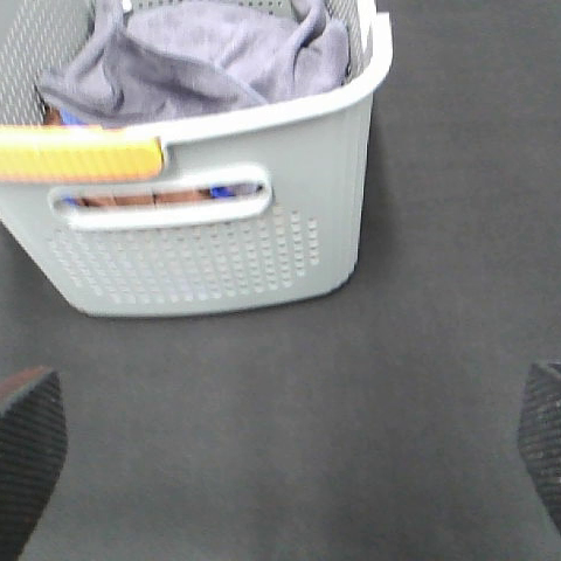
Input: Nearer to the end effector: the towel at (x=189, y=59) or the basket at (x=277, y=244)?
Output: The basket.
